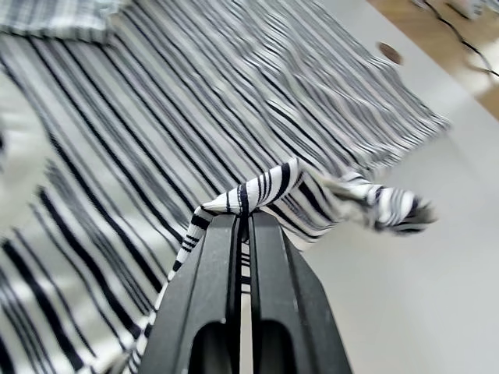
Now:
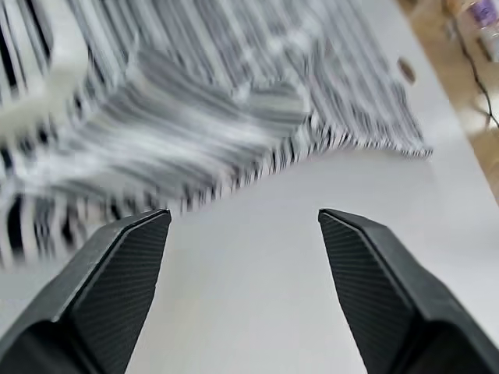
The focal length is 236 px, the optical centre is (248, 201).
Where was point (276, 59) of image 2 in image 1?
[253, 80]
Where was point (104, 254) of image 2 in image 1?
on the gripper
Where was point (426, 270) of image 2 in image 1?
on the gripper
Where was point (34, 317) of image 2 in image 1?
on the gripper
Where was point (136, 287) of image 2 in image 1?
on the gripper
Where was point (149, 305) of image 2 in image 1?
on the gripper
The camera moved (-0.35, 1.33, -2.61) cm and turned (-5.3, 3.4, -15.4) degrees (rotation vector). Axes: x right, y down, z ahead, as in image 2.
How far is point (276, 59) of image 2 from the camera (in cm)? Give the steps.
Same point in image 1: (253, 80)
Lens distortion: small
With the camera's turn undone = (253, 80) rotated by (5.3, -3.4, 15.4) degrees = (276, 56)
Disparity in y = 56 − 59 = -3 px, too small to triangulate
Estimated depth ≈ 21.6 cm
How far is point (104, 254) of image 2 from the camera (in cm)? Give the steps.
Same point in image 1: it moves with the camera, so can't triangulate
Estimated depth ≈ 6.2 cm
